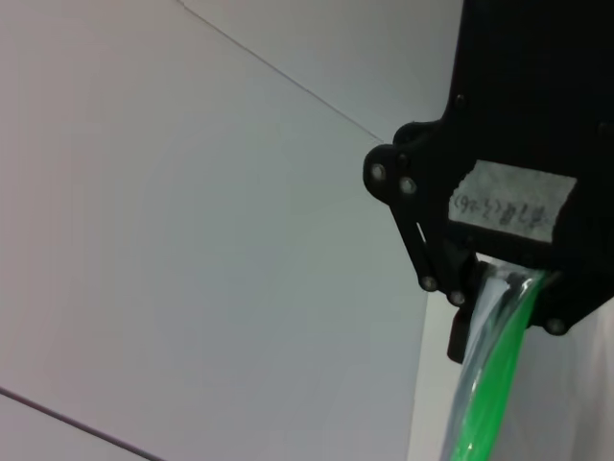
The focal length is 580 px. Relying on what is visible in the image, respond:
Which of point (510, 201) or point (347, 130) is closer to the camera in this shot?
point (510, 201)

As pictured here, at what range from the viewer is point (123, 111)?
434 millimetres

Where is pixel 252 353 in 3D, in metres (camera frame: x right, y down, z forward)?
(-0.034, 0.087, 0.418)

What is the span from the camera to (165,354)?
0.394m

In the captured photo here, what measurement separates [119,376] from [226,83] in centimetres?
24.4

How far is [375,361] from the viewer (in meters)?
0.457

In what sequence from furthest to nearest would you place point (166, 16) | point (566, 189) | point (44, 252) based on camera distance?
point (166, 16) > point (44, 252) > point (566, 189)

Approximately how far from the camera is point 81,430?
14.21 inches

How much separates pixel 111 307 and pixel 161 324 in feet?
0.113

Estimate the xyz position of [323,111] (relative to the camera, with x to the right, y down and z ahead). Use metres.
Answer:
(0.020, -0.106, 0.510)

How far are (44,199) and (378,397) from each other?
0.915 feet

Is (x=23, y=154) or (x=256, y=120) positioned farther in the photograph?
(x=256, y=120)

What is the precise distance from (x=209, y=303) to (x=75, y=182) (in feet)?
0.407

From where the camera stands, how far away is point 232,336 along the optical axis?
41.6 cm

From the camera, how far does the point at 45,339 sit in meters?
0.368

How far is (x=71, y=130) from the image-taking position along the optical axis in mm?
414

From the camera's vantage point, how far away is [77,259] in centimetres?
38.9
